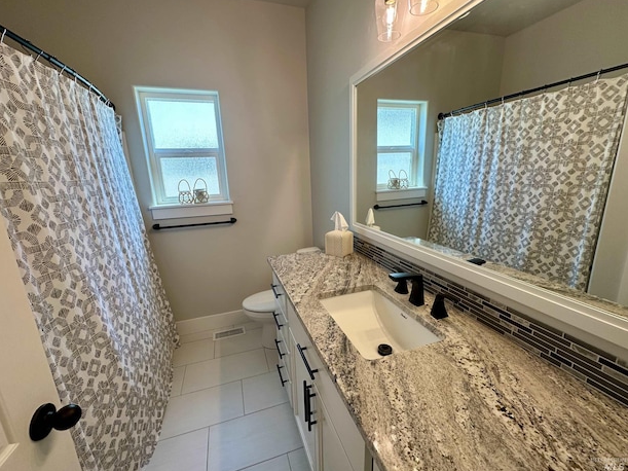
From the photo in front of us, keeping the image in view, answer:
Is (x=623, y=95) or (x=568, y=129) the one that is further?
(x=568, y=129)

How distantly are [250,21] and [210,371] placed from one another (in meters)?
2.72

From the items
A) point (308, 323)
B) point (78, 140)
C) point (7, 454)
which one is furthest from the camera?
point (78, 140)

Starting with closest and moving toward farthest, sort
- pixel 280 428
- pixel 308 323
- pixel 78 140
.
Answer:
1. pixel 308 323
2. pixel 78 140
3. pixel 280 428

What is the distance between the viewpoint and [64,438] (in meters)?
0.60

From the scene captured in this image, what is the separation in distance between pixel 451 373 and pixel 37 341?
1.00m

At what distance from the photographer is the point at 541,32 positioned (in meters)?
0.70

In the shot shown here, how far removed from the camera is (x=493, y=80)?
84 centimetres

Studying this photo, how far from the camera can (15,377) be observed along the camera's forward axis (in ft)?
1.60

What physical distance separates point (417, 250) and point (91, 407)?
58.9 inches

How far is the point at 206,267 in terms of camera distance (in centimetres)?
236

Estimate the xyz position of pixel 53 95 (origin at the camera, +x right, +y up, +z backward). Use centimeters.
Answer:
(-107, 58, -106)

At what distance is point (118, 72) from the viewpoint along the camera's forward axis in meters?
1.84

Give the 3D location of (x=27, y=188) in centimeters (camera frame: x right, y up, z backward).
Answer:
(-96, 16, -87)

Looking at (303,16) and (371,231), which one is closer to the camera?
(371,231)

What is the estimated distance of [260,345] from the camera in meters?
2.24

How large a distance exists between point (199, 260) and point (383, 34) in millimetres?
2093

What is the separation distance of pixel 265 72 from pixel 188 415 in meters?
2.55

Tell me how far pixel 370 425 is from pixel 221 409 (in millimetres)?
1459

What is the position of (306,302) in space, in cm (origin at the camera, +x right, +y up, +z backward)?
(-3, -29, -112)

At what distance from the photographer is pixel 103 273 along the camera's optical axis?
48.0 inches

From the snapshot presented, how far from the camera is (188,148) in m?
2.17

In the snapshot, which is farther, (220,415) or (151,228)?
(151,228)
